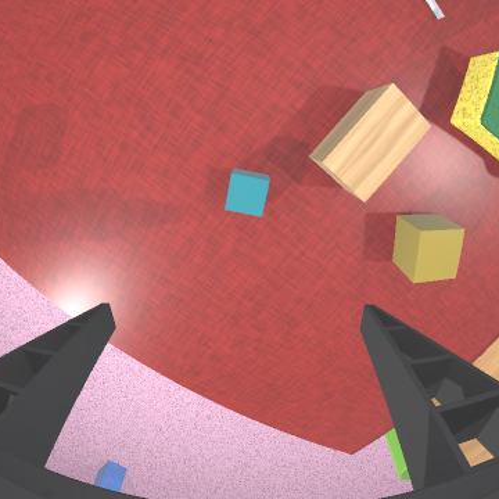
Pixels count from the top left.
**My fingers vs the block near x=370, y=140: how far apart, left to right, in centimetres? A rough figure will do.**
6 centimetres to the right

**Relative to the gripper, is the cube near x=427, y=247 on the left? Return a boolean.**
False

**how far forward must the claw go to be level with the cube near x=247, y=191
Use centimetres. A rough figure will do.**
9 centimetres

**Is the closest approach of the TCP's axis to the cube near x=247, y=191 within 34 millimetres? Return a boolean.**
True

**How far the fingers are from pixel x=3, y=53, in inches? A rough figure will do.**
11 inches

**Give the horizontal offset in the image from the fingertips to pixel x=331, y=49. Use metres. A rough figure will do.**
0.05 metres to the right

